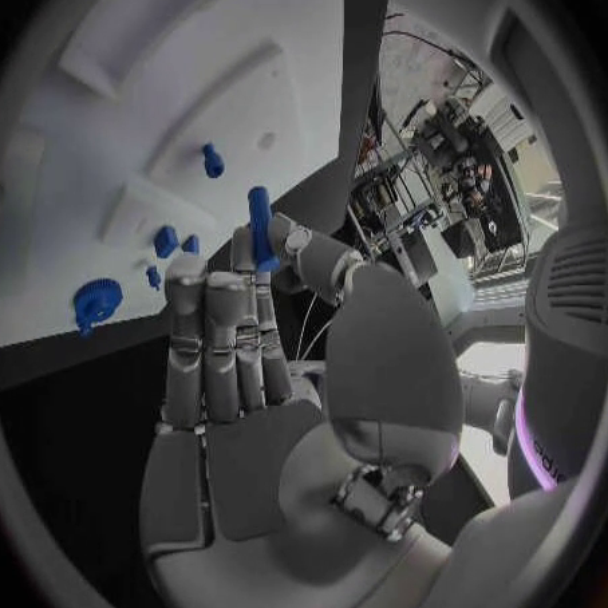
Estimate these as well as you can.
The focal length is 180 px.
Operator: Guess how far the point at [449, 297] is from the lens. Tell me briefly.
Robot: Measured from the camera, the point at [449, 297] is 2821mm away.
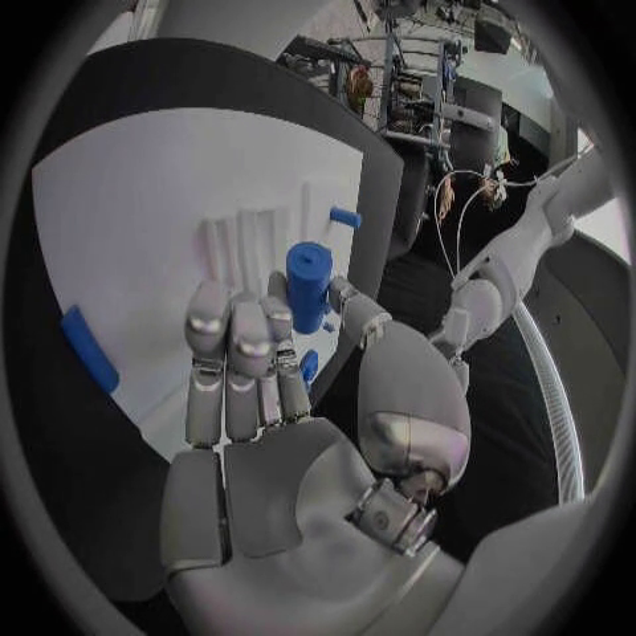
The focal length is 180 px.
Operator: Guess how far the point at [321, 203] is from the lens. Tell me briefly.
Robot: Measured from the camera, the point at [321, 203] is 202mm away.
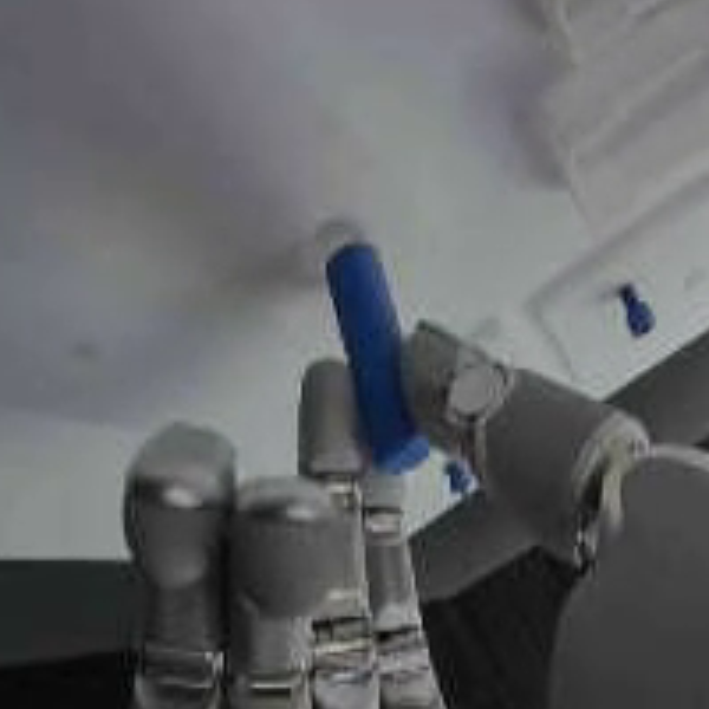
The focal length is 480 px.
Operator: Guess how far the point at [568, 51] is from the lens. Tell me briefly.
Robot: Measured from the camera, the point at [568, 51] is 118mm away.
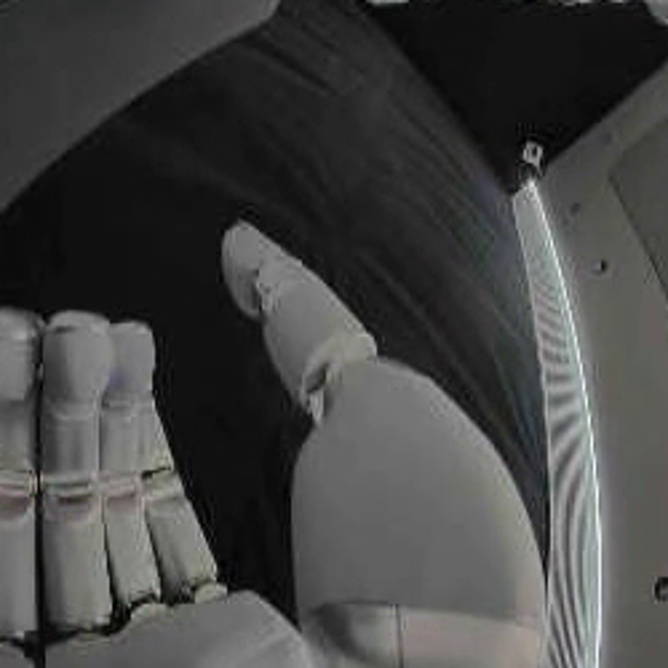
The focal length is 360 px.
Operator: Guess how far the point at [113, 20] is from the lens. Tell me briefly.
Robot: Measured from the camera, the point at [113, 20] is 243mm away.
